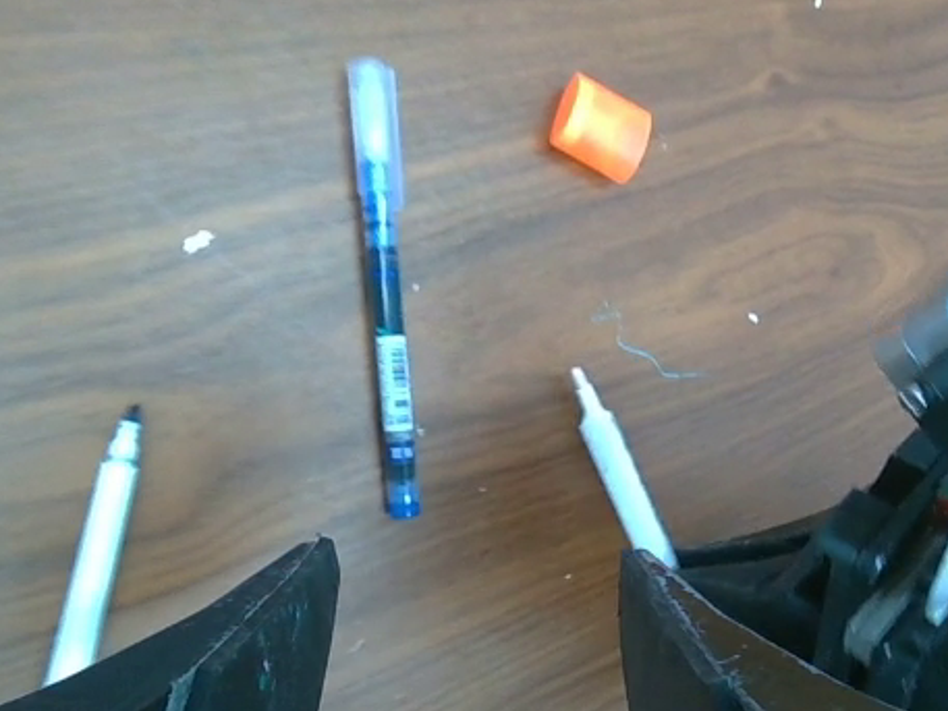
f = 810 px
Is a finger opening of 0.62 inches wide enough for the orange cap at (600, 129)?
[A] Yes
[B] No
B
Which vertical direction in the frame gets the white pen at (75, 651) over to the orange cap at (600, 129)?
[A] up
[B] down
A
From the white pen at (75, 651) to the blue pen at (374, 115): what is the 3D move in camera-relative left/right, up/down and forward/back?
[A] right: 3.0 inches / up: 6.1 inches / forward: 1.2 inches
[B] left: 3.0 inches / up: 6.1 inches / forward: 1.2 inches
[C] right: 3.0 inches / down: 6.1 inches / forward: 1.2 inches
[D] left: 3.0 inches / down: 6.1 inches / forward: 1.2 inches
A
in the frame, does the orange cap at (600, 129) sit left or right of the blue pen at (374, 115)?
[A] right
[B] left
A
